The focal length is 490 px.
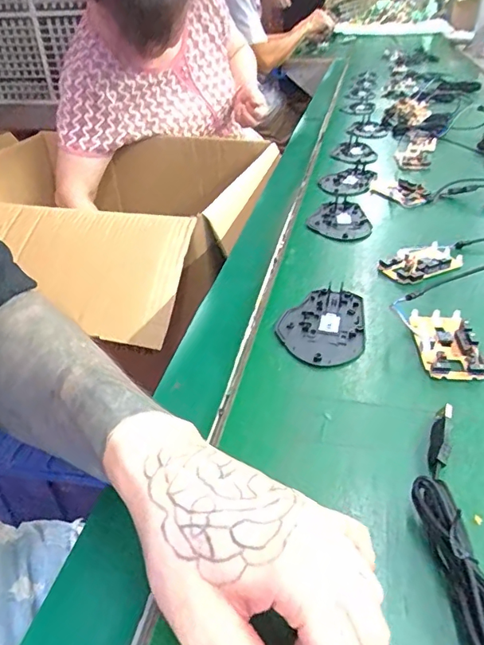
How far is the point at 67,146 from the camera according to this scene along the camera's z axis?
96.5cm

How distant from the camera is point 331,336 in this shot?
415mm

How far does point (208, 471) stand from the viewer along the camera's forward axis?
0.703ft

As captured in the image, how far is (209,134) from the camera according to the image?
106.8cm

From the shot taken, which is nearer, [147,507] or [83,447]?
[147,507]

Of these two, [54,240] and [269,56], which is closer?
[54,240]

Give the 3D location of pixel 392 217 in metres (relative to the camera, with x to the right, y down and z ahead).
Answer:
(0.196, -0.136, 0.637)

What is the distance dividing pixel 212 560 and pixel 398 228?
0.526m

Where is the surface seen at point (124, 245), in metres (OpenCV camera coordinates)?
(-0.157, -0.103, 0.655)

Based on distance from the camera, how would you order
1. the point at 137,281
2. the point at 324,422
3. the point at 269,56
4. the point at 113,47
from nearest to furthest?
1. the point at 324,422
2. the point at 137,281
3. the point at 113,47
4. the point at 269,56

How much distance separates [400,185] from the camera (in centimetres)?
69.5

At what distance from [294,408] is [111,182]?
0.868 meters

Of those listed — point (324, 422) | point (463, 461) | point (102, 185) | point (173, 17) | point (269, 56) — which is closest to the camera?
point (463, 461)

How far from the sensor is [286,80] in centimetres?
216.2

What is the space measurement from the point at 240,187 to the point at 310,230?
0.384 m

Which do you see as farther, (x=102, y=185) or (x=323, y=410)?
(x=102, y=185)

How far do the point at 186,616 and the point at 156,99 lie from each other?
99.4 cm

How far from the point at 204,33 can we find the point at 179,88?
0.149 meters

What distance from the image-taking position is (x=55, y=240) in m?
0.680

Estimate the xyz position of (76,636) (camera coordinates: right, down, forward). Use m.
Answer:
(-0.079, 0.149, 0.232)

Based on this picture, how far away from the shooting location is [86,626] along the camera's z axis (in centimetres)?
23.6

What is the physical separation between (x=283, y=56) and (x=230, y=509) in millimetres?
2269

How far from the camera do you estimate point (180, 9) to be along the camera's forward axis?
0.808 metres
